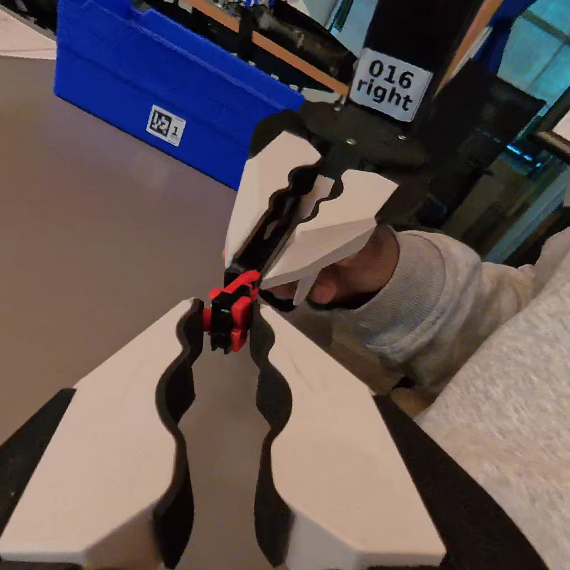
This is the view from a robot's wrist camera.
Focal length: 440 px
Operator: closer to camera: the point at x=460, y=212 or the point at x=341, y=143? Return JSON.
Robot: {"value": "point at x=341, y=143"}
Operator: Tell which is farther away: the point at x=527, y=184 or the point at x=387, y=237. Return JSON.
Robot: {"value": "point at x=527, y=184"}
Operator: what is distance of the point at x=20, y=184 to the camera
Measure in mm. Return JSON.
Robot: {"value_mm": 327}
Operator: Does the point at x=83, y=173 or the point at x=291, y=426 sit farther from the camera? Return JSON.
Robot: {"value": "point at x=83, y=173"}
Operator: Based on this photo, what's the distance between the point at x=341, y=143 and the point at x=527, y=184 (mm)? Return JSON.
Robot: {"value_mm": 4978}
